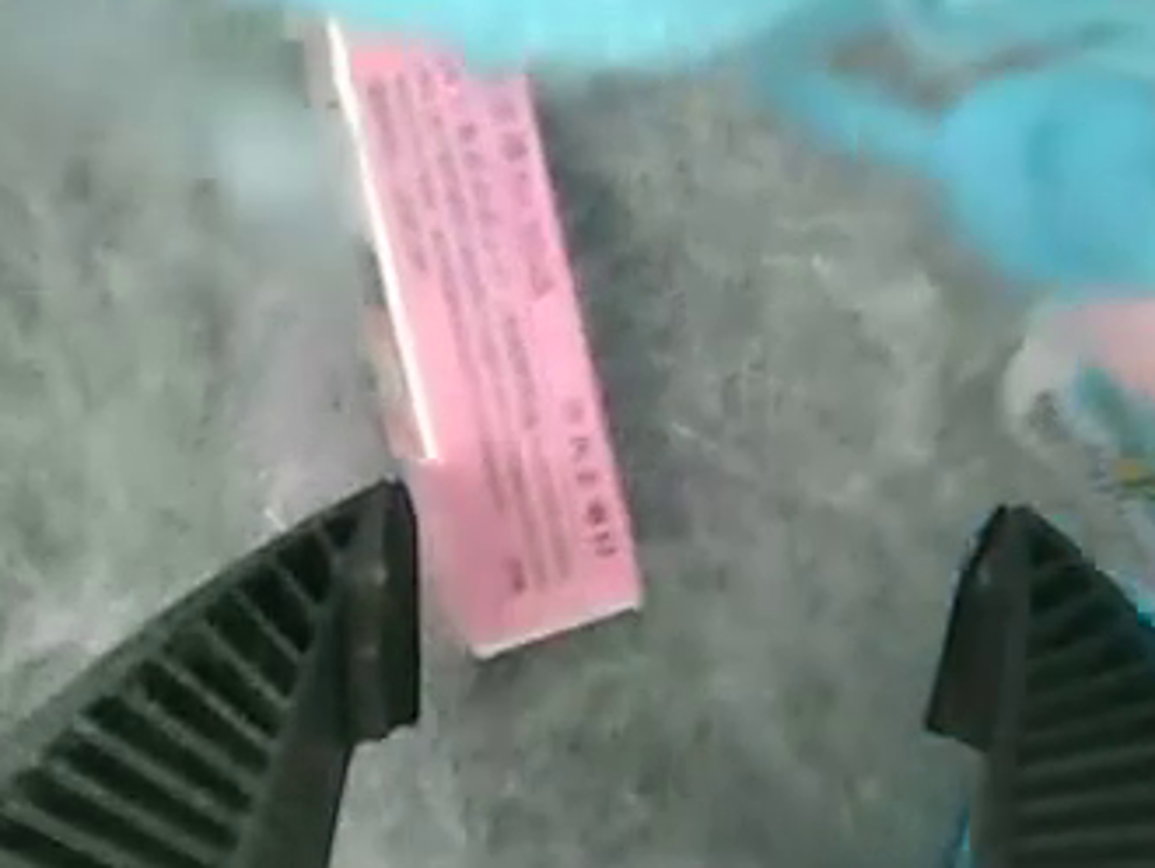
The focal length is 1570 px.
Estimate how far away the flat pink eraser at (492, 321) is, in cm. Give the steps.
True size ≈ 1.8 cm
Edge pixels: (374, 349), (575, 303)
Size in pixels = √((575 − 374)² + (349 − 303)²) = 206 px
Distance = focal length × true size / size in pixels = 1570 × 1.8 / 206 = 13.7 cm
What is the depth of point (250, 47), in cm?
14.2
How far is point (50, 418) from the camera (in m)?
0.14
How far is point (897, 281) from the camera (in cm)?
15.2
